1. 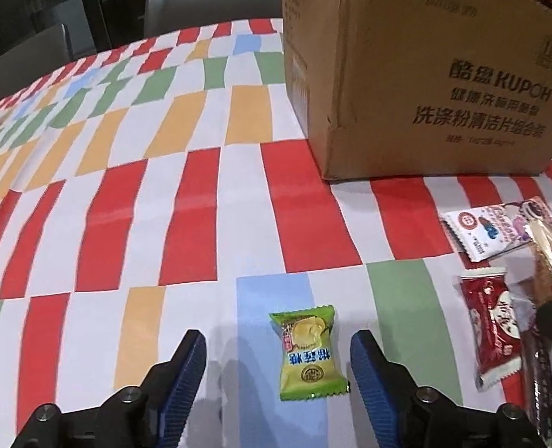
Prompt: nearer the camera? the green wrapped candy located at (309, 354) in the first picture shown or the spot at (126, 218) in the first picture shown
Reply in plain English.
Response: Should be the green wrapped candy located at (309, 354) in the first picture shown.

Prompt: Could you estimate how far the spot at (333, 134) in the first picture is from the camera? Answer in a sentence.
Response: I'd say 16.7 cm.

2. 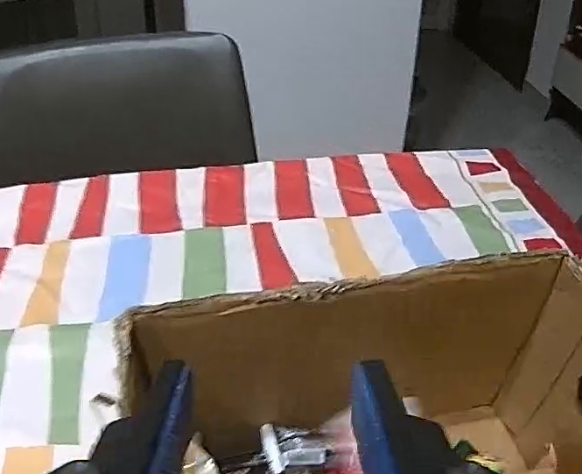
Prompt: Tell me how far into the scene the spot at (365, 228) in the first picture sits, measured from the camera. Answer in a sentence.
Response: It's 17.8 cm away.

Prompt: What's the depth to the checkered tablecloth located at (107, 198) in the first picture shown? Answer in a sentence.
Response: Its depth is about 20.5 cm.

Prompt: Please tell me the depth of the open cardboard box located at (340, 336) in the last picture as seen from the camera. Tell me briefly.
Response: 25.6 cm, roughly.

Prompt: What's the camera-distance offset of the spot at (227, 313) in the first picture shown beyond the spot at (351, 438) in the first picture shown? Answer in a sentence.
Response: Depth difference is 4.1 cm.

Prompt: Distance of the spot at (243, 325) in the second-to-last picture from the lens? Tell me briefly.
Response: About 14.3 cm from the camera.

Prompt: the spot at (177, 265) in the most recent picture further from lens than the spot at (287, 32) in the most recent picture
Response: no

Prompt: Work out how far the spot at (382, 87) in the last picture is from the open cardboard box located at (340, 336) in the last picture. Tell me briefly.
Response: About 124.8 cm apart.

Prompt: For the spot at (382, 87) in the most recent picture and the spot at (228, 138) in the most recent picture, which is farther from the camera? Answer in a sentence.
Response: The spot at (382, 87) in the most recent picture is the farther one.

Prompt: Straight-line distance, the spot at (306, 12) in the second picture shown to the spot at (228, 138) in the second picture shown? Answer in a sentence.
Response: It's about 70.4 cm.

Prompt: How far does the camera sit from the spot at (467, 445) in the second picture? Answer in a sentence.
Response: It's 31.5 cm away.

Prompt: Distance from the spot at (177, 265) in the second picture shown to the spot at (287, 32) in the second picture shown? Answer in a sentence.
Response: I'd say 95.7 cm.

